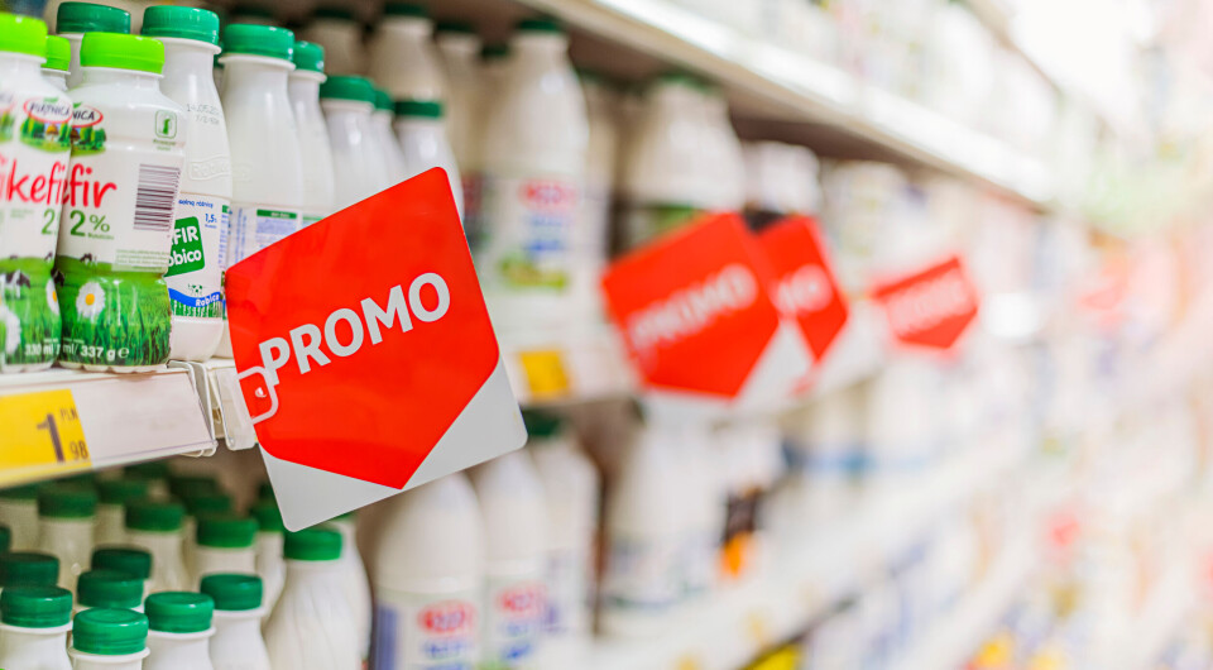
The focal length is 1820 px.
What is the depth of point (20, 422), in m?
0.759
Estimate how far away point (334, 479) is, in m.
0.912
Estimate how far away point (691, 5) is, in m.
1.362
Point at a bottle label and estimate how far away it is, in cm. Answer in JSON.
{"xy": [199, 257], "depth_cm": 88.5}
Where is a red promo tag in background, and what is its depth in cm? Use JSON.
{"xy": [370, 352], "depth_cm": 91.3}
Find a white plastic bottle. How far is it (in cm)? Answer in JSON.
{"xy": [120, 207], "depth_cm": 81.9}
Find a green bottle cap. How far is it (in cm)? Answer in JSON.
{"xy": [123, 52], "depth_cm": 82.0}
